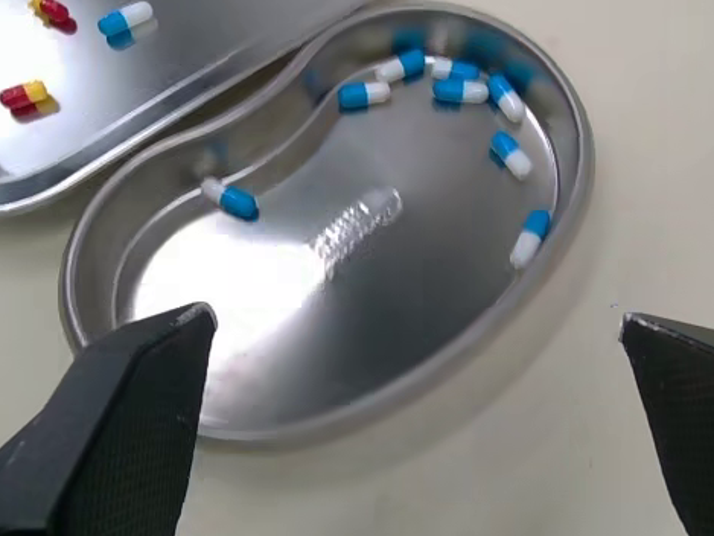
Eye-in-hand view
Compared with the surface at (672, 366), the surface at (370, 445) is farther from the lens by 8.9 centimetres.
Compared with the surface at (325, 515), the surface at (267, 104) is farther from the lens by 4.1 centimetres.
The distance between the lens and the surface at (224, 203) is 20.8 centimetres.
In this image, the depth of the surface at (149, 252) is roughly 20.2 centimetres.
